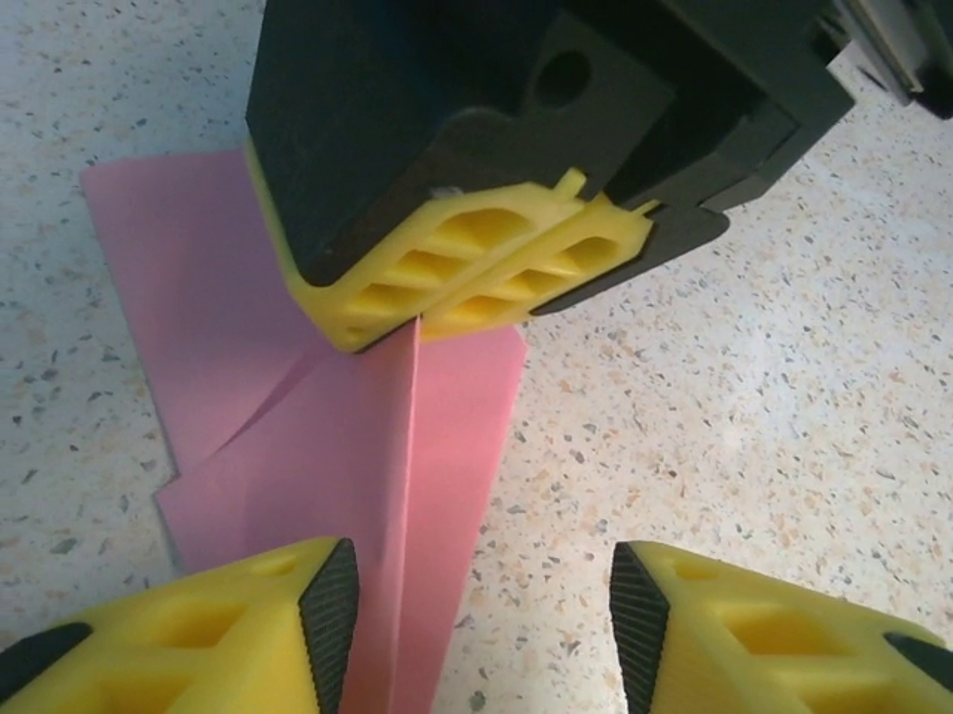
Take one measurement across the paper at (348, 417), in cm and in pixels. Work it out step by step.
True size ≈ 8.7 cm
Endpoints: (177, 459), (517, 377)
Size in the image = √((517 - 177)² + (459 - 377)²) = 350 px
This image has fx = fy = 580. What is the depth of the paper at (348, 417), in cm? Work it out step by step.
Distance = focal length × true size / size in the image = 580 × 8.7 / 350 = 14.4 cm
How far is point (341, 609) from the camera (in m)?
0.085
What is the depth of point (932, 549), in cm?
16.7
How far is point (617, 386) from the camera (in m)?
0.169
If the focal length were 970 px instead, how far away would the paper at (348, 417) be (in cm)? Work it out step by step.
Distance = focal length × true size / size in the image = 970 × 8.7 / 350 = 24.1 cm
